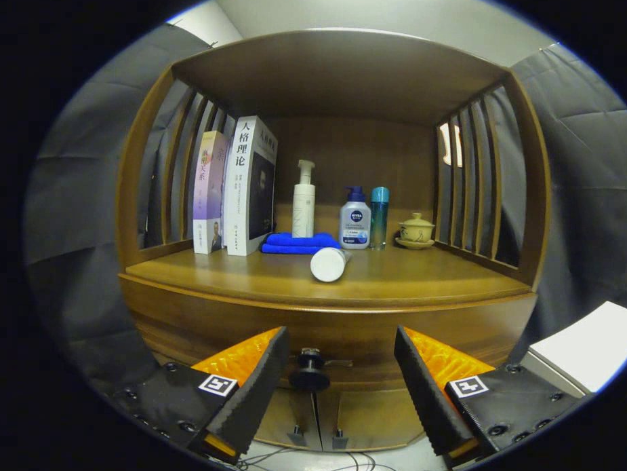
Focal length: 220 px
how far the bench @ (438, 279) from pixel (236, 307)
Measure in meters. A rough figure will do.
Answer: That's roughly 0.23 meters.
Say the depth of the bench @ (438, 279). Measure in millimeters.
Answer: Approximately 232 millimeters.
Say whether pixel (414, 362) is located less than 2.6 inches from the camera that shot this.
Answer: No
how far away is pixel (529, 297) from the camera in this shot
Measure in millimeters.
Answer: Roughly 145 millimeters from the viewpoint.
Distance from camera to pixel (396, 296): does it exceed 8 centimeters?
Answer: Yes
